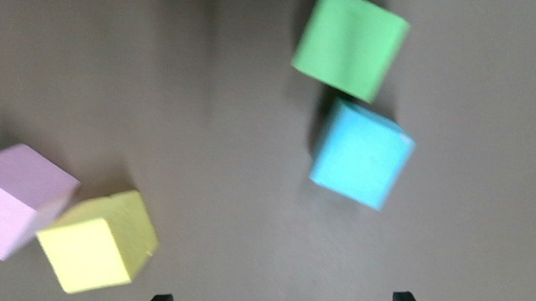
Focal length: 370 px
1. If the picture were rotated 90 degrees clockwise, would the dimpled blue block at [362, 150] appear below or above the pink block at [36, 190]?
Below.
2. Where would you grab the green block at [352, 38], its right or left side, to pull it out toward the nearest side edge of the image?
Right.
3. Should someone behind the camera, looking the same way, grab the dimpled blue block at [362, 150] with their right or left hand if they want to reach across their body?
Left.
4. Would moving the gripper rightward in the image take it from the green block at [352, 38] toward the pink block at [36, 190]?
No.
